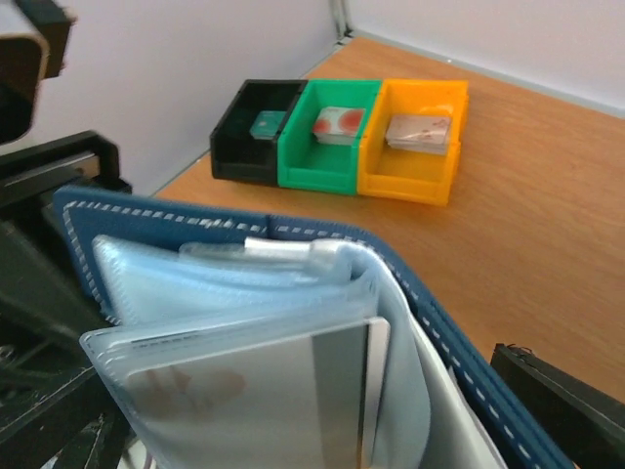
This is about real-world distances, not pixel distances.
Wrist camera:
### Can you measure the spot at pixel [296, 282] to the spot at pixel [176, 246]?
around 30 millimeters

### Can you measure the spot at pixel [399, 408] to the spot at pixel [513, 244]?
around 441 millimeters

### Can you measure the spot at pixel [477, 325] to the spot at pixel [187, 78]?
around 612 millimeters

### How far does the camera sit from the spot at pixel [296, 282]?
around 82 millimeters

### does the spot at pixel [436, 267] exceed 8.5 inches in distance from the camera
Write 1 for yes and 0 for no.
1

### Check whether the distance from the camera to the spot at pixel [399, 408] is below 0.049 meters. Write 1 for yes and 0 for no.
0

